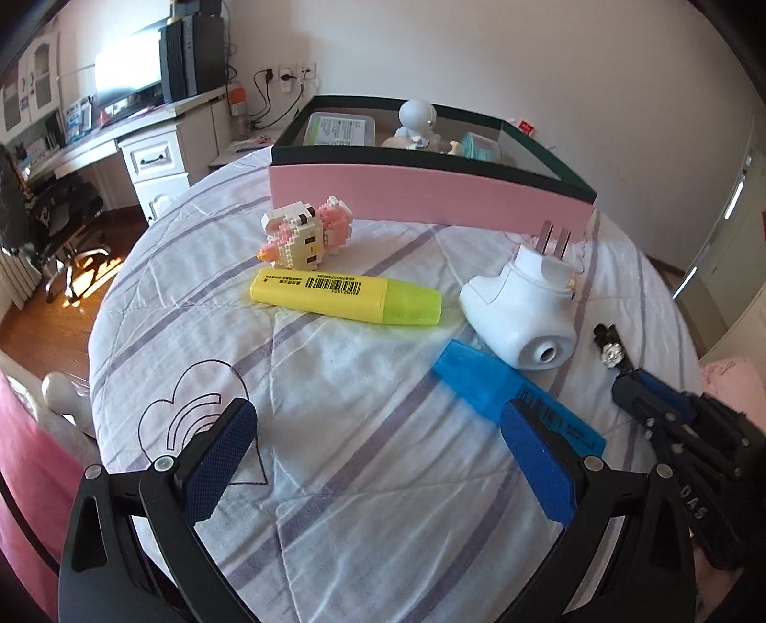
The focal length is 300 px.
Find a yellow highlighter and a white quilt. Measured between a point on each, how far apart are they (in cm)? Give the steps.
Yellow highlighter: at (371, 299), depth ≈ 14.4 cm
White quilt: at (381, 500), depth ≈ 9.6 cm
Difference across the image ≈ 7.8 cm
Depth difference = 14.4 − 9.6 = 4.8 cm
Distance = √(difference across the image² + depth difference²) = √(7.8² + 4.8²) = 9.2 cm
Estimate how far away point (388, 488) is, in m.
0.10
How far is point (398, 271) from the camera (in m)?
0.18
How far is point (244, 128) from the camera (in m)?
1.04
